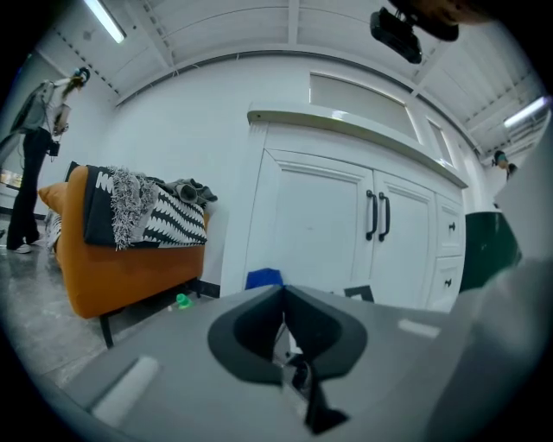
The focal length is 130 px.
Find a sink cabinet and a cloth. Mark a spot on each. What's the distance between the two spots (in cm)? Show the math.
Sink cabinet: pixel (320, 225), depth: about 27.4 cm
Cloth: pixel (263, 279), depth: about 22.9 cm
Offset in the image plane: about 15.3 cm
Depth offset = 27.4 - 22.9 = 4.5 cm
Total distance = sqrt(offset in the image plane^2 + depth offset^2) = sqrt(15.3^2 + 4.5^2) = 15.9 cm
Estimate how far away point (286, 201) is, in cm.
27.9
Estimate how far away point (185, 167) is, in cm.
79.0
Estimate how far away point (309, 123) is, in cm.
28.6
